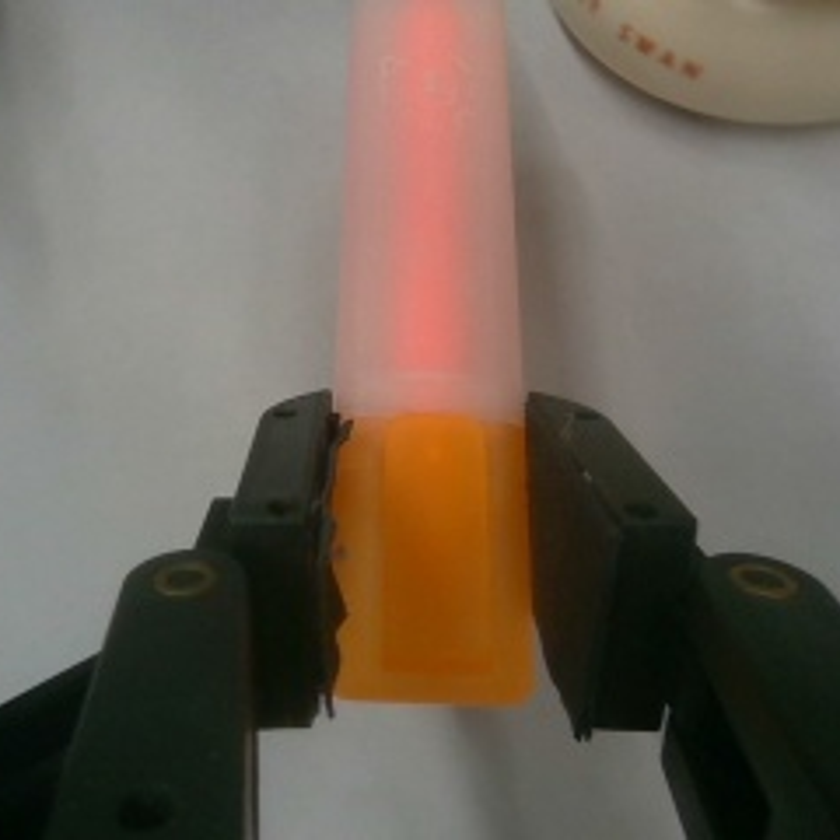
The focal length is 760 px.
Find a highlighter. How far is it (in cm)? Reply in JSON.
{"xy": [428, 379], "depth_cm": 8.5}
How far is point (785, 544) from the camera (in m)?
0.14
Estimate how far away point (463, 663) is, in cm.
7.6
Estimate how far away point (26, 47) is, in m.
0.19
